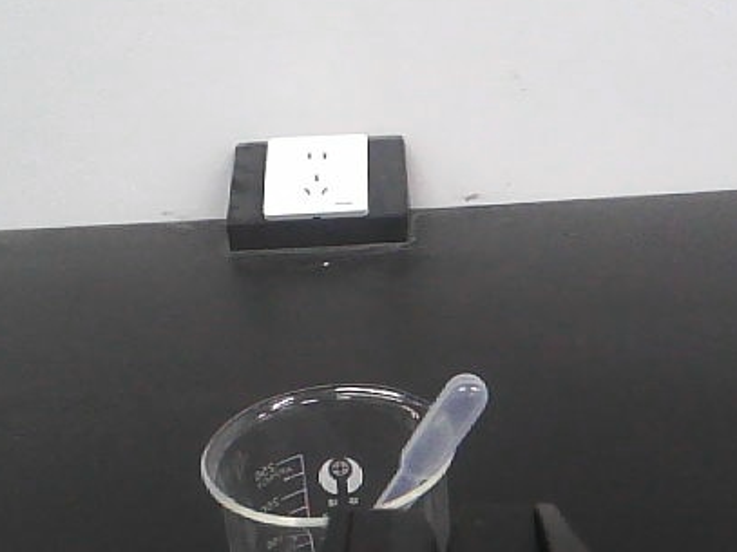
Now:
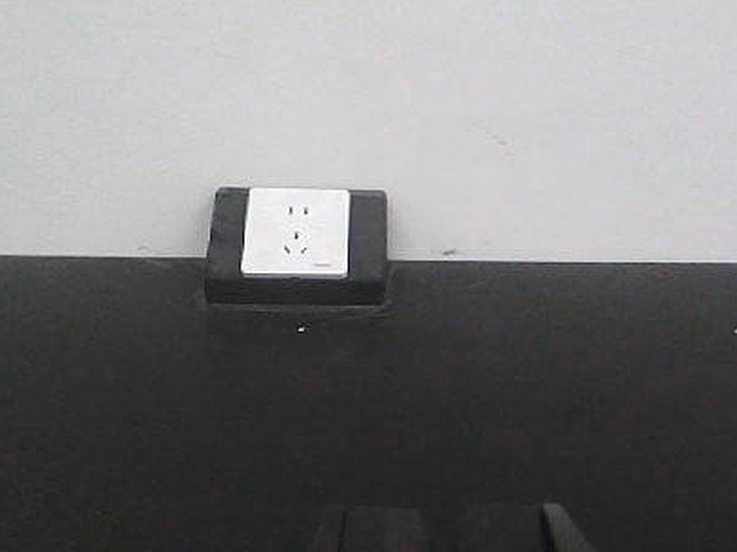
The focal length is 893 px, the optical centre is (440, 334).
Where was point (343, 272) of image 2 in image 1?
[364, 209]
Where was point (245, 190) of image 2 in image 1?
[263, 143]
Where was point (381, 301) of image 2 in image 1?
[404, 238]
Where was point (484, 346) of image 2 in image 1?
[511, 266]
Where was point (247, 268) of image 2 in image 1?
[268, 212]
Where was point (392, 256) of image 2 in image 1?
[413, 202]
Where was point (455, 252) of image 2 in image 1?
[477, 196]
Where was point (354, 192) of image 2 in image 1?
[371, 137]
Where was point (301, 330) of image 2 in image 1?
[326, 265]
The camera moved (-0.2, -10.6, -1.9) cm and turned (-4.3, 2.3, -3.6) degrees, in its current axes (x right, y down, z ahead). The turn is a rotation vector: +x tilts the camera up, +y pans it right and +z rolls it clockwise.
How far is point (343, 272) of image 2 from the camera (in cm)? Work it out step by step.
Match in image 1: (364, 209)
Lens distortion: small
With the camera's turn undone = (364, 209) rotated by (4.3, -2.3, 3.6) degrees = (337, 133)
Disparity in y = 133 - 272 = -139 px
Pixels from centre = 133 - 334 = -201 px
Depth = (focal length · move down - pixels from centre · move ahead) / disparity = (893 · (-10.6) - (-201) · (-1.9)) / (-139) = (-9465.8 - 381.9) / (-139) = -9847.7 / (-139) = 70.8 cm
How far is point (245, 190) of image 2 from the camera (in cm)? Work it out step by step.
Match in image 1: (263, 143)
Lens distortion: small
With the camera's turn undone = (263, 143) rotated by (4.3, -2.3, 3.6) degrees = (236, 57)
Disparity in y = 57 - 190 = -133 px
Pixels from centre = 57 - 334 = -277 px
Depth = (focal length · move down - pixels from centre · move ahead) / disparity = (893 · (-10.6) - (-277) · (-1.9)) / (-133) = (-9465.8 - 526.3) / (-133) = -9992.1 / (-133) = 75.1 cm
